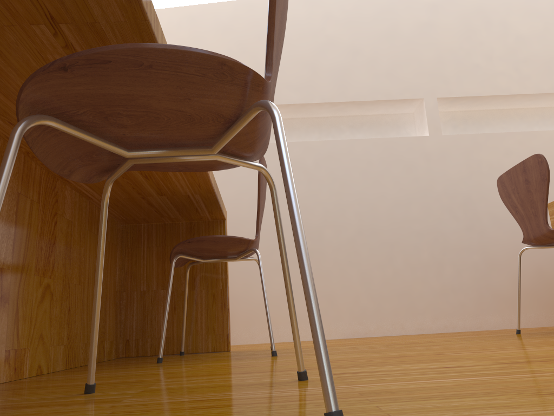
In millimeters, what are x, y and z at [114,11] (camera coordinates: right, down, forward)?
(-241, -292, 712)

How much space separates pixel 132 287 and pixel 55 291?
645mm

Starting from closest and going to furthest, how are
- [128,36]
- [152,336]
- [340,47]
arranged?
[128,36] → [152,336] → [340,47]

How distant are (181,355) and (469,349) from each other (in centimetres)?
108

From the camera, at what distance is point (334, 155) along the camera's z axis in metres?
3.00

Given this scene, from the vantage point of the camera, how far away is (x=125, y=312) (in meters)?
2.00

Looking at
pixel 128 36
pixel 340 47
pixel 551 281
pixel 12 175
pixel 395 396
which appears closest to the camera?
pixel 395 396

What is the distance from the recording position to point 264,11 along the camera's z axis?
3239mm

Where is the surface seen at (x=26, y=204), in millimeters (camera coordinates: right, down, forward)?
(-650, -9, 1247)

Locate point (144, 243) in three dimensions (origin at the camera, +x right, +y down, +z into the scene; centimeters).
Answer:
(-57, 15, 207)

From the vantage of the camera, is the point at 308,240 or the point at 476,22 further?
the point at 476,22

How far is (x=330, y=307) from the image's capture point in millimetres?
2778

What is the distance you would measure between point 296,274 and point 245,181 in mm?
650

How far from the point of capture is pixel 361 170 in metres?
2.98

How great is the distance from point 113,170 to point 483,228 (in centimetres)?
260

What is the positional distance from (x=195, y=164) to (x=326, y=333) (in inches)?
84.9

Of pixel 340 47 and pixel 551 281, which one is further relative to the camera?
pixel 340 47

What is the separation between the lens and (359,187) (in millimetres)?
2956

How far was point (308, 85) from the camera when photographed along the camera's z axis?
3.11 metres

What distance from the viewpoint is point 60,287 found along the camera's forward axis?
143 cm

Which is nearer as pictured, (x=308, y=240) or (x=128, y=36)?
(x=128, y=36)

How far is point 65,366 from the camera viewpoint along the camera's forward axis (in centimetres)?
143

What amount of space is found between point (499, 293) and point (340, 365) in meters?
2.13
